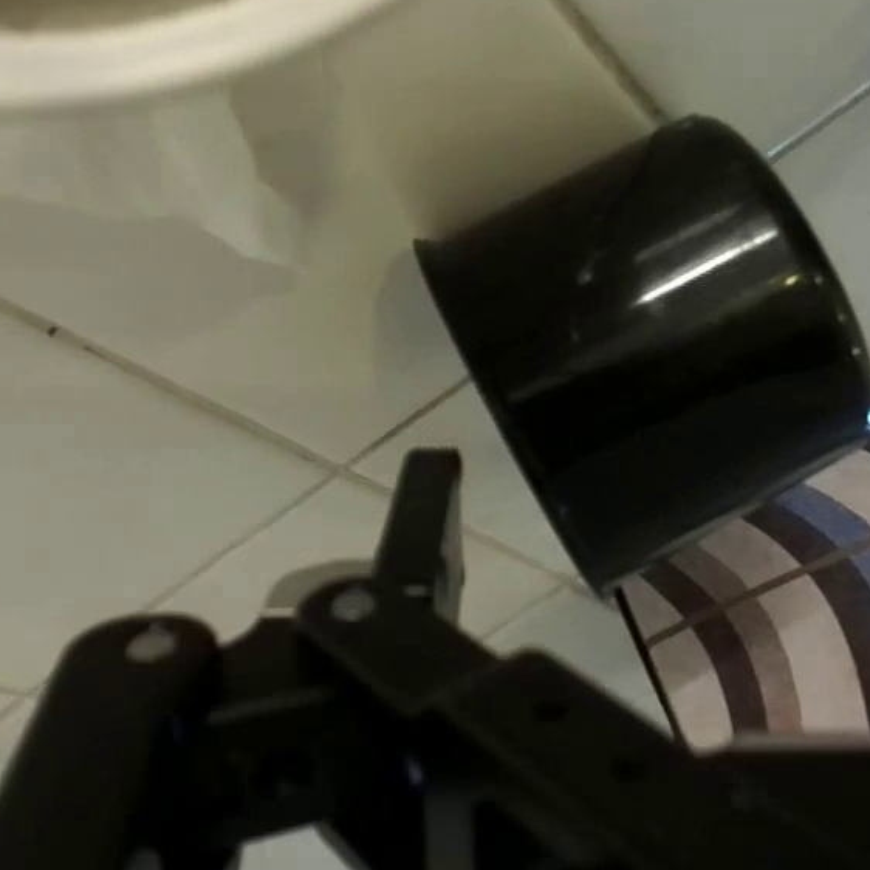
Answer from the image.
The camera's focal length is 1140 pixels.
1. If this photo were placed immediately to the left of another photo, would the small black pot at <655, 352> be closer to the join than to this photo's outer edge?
yes
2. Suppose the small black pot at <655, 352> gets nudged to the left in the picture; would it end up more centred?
yes
